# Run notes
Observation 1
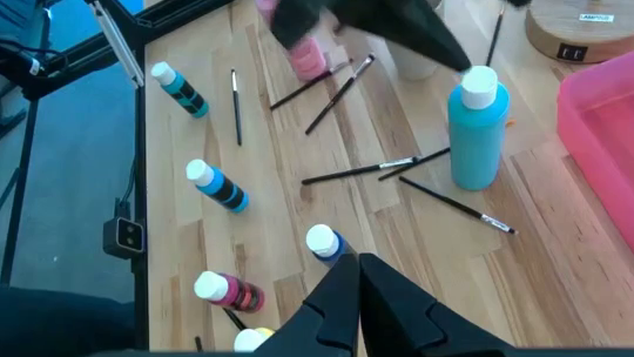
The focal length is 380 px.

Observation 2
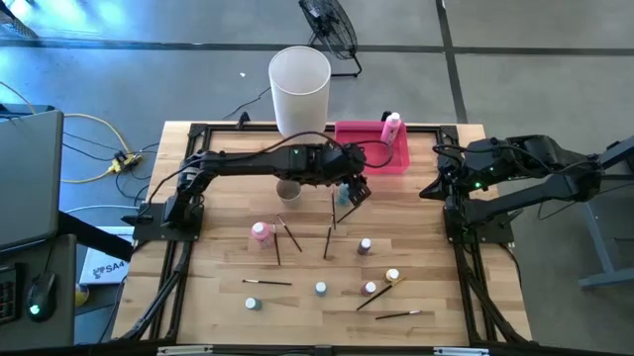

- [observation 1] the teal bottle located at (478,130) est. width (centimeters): 4.5
